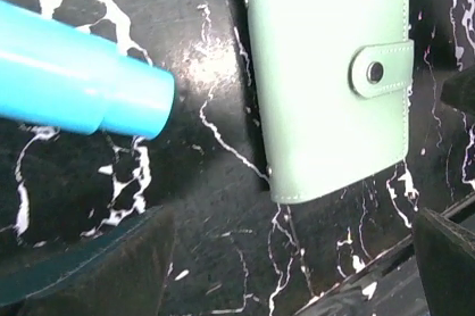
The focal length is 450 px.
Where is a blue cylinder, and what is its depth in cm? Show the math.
Position in the image: (17, 65)
Edge pixels: (29, 121), (64, 24)
Span in pixels = √((64 − 29)² + (121 − 24)²) = 103 px
Real span ≈ 3.0 cm
Depth = focal length × real span ÷ span in pixels = 450 × 3.0 ÷ 103 = 13.1 cm
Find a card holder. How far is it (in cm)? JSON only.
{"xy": [325, 3], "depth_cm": 17.7}
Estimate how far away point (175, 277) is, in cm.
20.3
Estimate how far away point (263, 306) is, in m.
0.24
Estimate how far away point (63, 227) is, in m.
0.17
